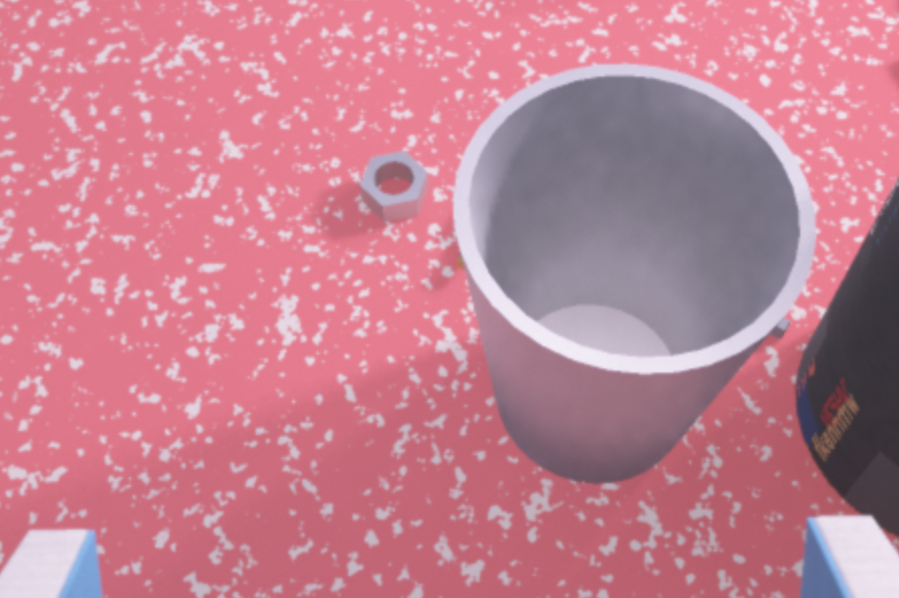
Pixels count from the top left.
**Tell me the sideways distance I'd have to cover to line up with the nut. (Unit: centimeters)**
left 1.5

**Check whether the end effector's approach axis comes within 3.5cm of the cup @ x=625, y=258. Write 1 for yes and 0 for no.**
0

**fingertips to point x=53, y=240, forward component along the gripper's axis only? (Unit: centimeters) Number only.**
19.5

**How far does point x=53, y=240 sit to either side of the jaws? (Unit: centimeters)**
left 10.5

**How far should I advance the hand so its fingertips are level with the nut? (Unit: centimeters) Number only.**
20.8

